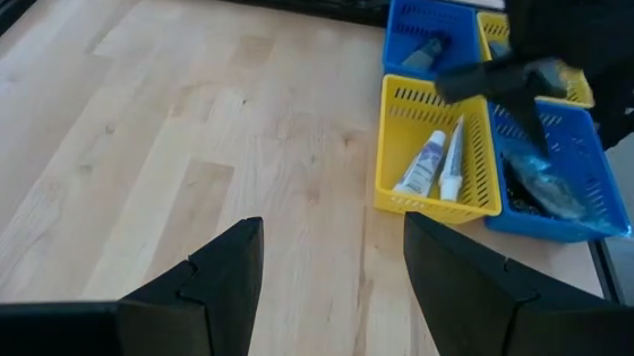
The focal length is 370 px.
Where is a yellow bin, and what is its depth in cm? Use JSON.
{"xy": [416, 113], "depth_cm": 42.8}
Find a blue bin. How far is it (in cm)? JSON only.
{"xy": [421, 16], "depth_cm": 50.6}
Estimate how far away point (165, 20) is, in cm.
51.6
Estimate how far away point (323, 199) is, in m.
0.38
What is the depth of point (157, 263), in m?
0.33
